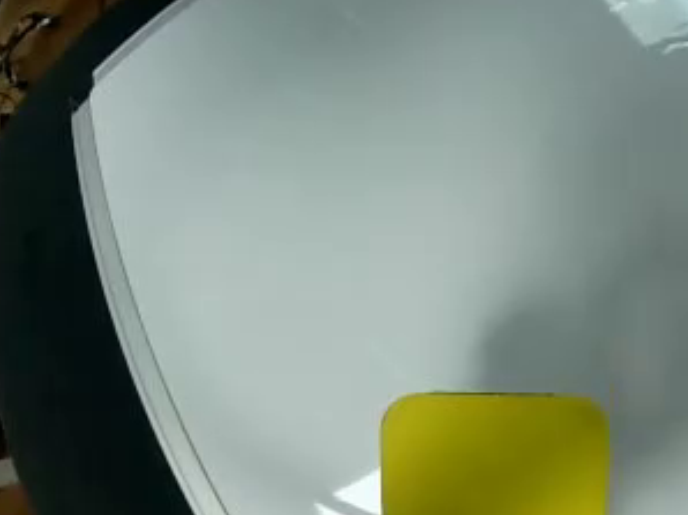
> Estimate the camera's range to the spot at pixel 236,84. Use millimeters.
The camera is 232 mm from the spot at pixel 236,84.
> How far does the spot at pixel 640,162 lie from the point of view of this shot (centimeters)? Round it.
16 cm, roughly.
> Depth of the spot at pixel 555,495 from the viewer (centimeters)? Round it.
The depth is 8 cm.
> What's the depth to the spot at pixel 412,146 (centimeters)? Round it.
19 cm from the camera.
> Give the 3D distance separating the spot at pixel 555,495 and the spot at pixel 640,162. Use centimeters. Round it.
About 14 cm.
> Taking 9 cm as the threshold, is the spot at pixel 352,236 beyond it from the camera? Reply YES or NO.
YES
